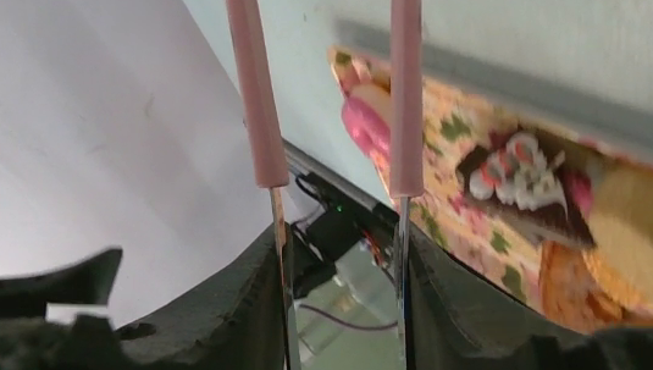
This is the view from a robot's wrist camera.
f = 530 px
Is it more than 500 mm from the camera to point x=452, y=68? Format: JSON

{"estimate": false}

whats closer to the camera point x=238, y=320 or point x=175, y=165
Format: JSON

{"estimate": "point x=238, y=320"}

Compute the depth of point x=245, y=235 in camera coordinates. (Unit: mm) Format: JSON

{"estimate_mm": 1044}

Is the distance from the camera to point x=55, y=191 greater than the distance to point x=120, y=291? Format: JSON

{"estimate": false}

